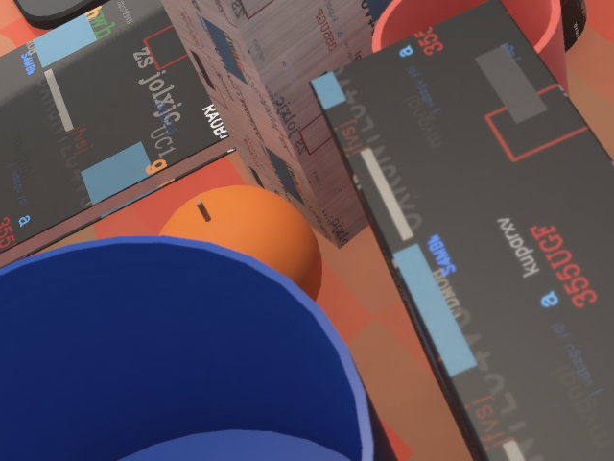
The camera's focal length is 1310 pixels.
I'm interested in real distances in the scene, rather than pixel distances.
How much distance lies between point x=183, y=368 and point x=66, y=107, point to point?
23.0 cm.
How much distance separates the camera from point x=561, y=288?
30.9 cm.
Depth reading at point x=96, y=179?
62.0 cm.
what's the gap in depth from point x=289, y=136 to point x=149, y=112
13.3 cm.
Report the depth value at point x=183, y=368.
47.9 cm.
